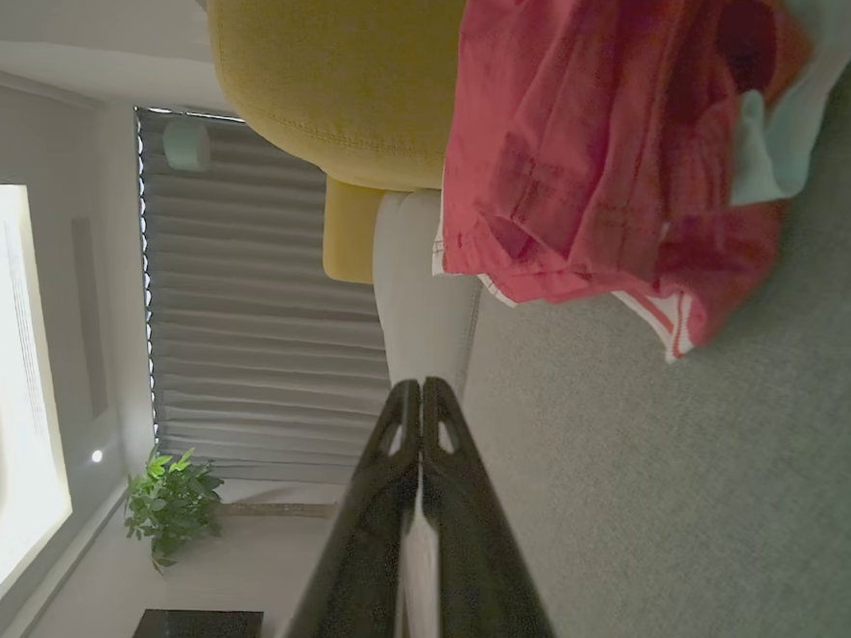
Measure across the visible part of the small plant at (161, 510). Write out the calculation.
Real span ≈ 78.1 cm
Edge pixels: (131, 537), (213, 466)
Span in pixels = √((213 − 131)² + (537 − 466)²) = 108 px
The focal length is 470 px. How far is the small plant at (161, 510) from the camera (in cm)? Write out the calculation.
Depth = focal length × real span ÷ span in pixels = 470 × 78.1 ÷ 108 = 339.9 cm
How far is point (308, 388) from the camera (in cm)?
414.6
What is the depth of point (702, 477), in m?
0.159
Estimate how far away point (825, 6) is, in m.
0.111
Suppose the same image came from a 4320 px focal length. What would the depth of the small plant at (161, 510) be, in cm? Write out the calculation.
Depth = focal length × real span ÷ span in pixels = 4320 × 78.1 ÷ 108 = 3124.0 cm
